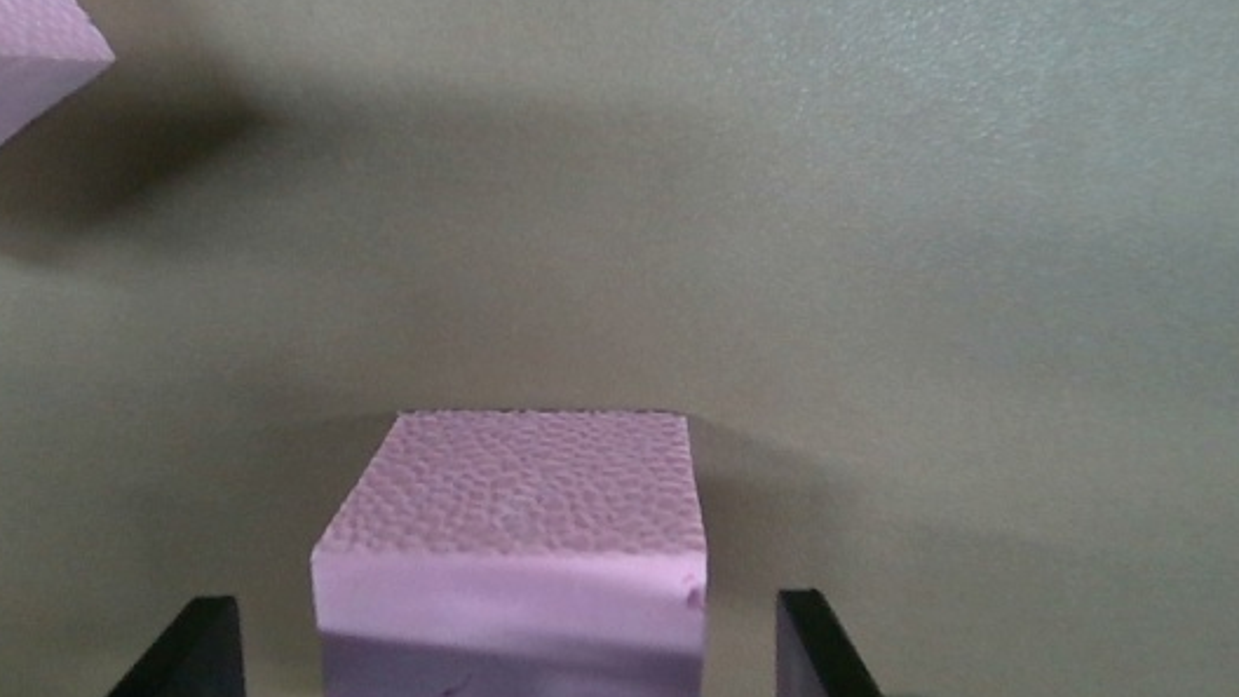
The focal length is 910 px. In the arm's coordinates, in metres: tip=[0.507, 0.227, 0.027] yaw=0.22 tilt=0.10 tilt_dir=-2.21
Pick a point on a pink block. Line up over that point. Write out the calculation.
Pink block: pixel (510, 564)
Spot straight below the gripper: (511, 604)
Offset right in the image ≈ 0.004 m
Offset up in the image ≈ 0.022 m
Image right, in the arm's axes = (cos(yaw), sin(yaw)) = (cos(0.22), sin(0.22)) = (0.976, 0.218)
Image up, in the arm's axes = (-sin(yaw), cos(yaw)) = (-0.218, 0.976)
Move = offset right × image right + offset up × image up = 0.004 × (0.976, 0.218) + 0.022 × (-0.218, 0.976) = (-0.001, 0.022) m
New position = tip + move = (0.507, 0.227) + (-0.001, 0.022) = (0.506, 0.249) m
Distance to move = √((-0.001)² + 0.022²) = 0.022 m
Lined up before moving (within 0.02 m)? 0.022 ≥ 0.02, so no
